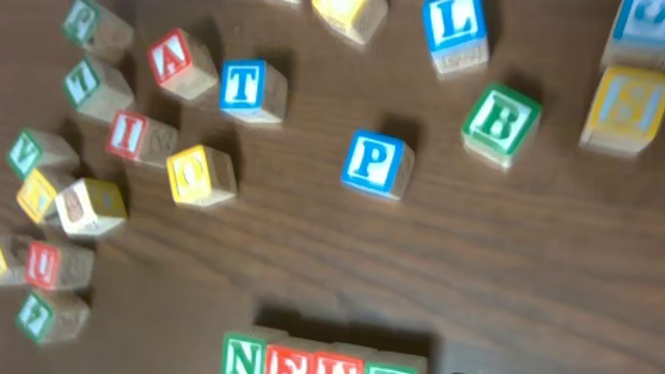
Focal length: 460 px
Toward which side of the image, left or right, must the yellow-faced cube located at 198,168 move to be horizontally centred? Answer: right
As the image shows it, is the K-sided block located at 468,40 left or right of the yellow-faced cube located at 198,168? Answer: right
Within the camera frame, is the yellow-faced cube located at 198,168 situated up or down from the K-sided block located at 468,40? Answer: down
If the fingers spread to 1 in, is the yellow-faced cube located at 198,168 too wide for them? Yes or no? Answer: yes
